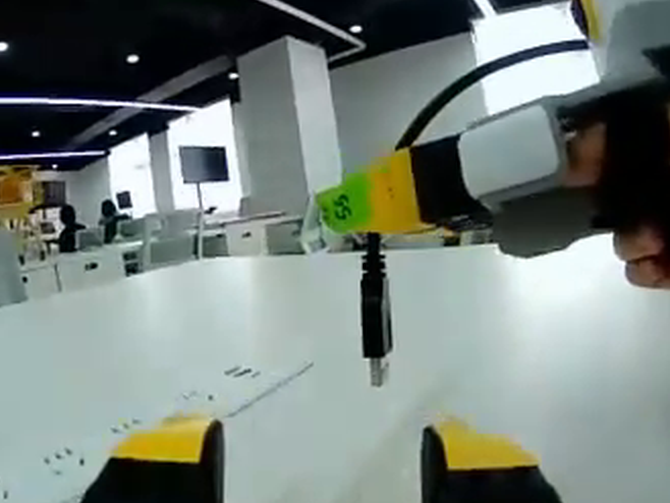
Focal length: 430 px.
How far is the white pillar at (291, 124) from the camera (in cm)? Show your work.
True size ~ 96.5 cm
Opposite edges: (243, 131), (334, 118)
Size in the image = sqrt((334 - 243)**2 + (131 - 118)**2) = 92 px
Distance from the camera = focal length * true size / size in the image = 430 * 96.5 / 92 = 451.0 cm
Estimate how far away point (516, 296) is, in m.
0.338
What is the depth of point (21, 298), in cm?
100.6
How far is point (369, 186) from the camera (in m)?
0.156
